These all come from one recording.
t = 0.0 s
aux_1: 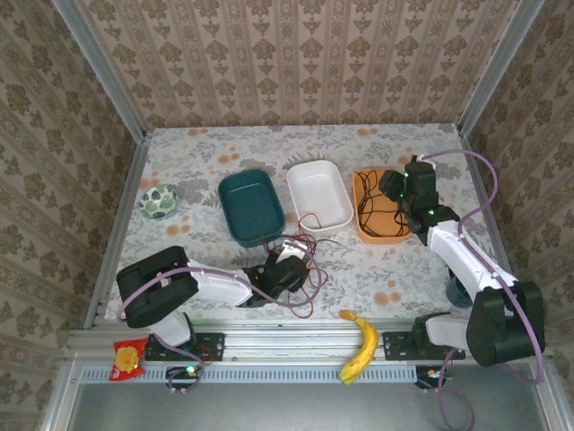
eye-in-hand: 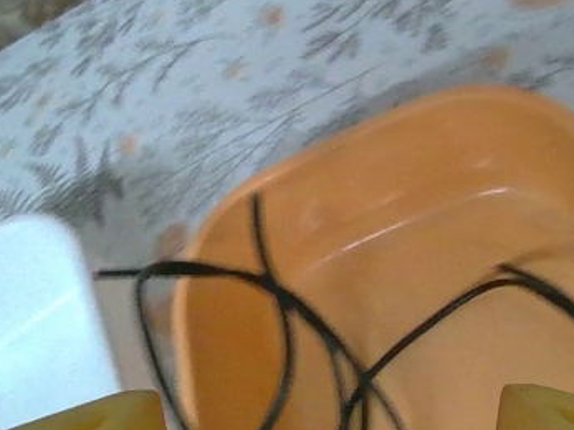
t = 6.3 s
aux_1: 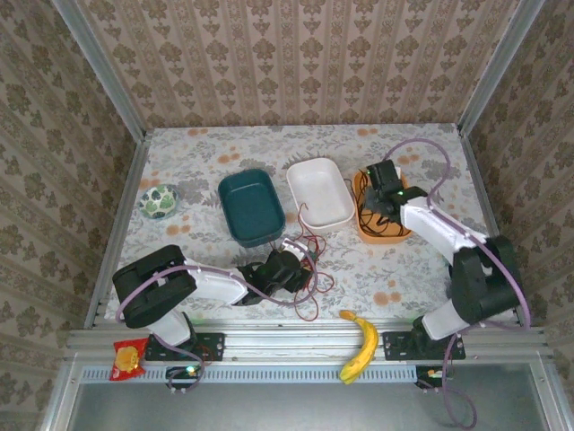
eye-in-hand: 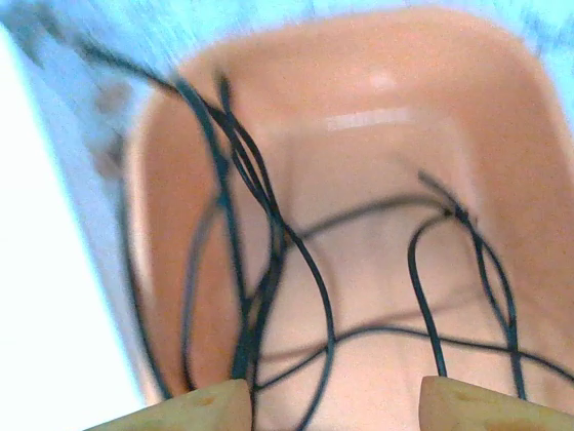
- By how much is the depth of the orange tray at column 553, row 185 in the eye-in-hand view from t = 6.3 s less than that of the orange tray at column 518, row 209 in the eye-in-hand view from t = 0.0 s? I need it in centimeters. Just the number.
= 11.7
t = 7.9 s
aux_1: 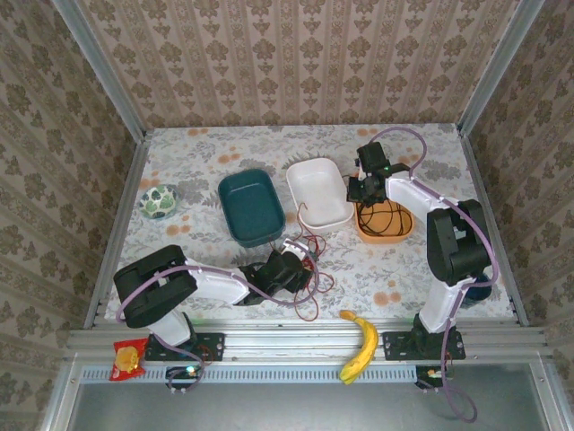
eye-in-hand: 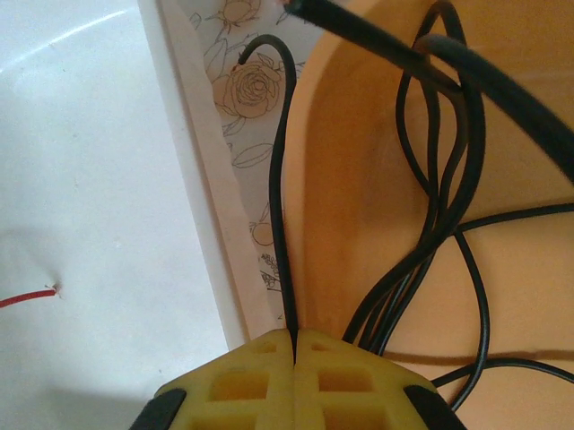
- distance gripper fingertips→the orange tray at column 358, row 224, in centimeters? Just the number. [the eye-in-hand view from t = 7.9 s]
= 6.6
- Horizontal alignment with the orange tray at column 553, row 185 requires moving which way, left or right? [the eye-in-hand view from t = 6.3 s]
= right
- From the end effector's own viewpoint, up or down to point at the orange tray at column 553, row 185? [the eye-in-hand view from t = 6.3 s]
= up
